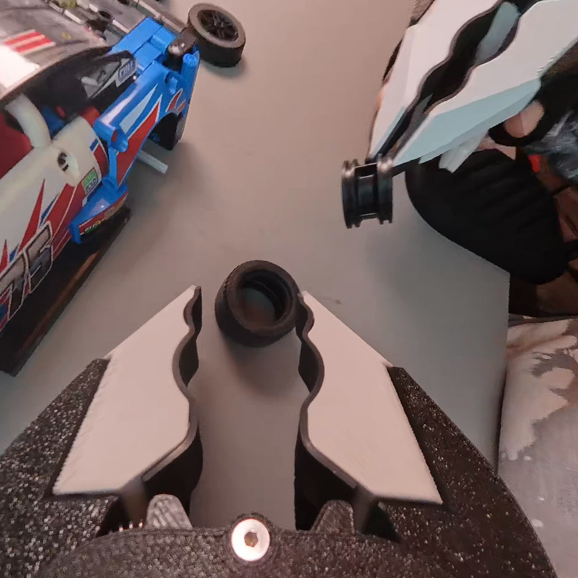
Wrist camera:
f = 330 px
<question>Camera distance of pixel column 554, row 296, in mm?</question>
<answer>Approximately 1905 mm</answer>
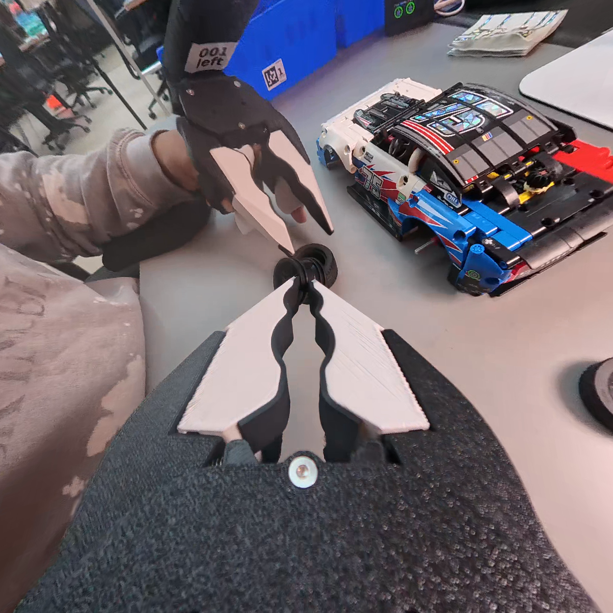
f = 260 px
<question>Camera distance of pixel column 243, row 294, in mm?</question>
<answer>Approximately 264 mm</answer>
